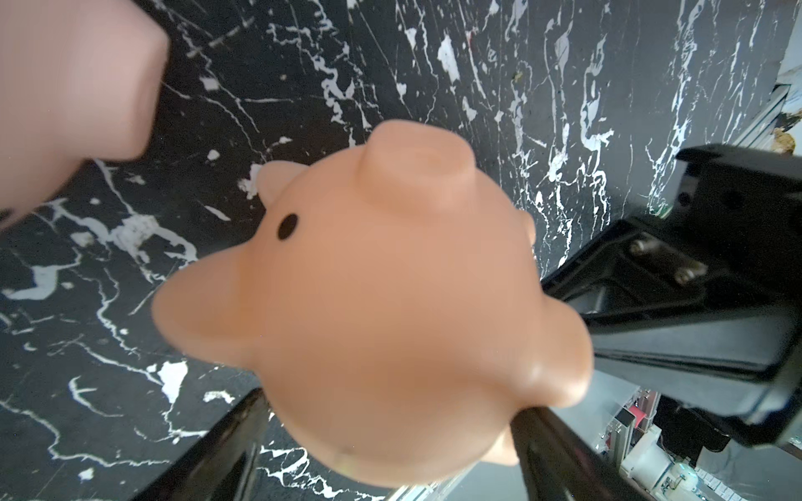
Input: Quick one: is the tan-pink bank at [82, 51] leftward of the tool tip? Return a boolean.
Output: true
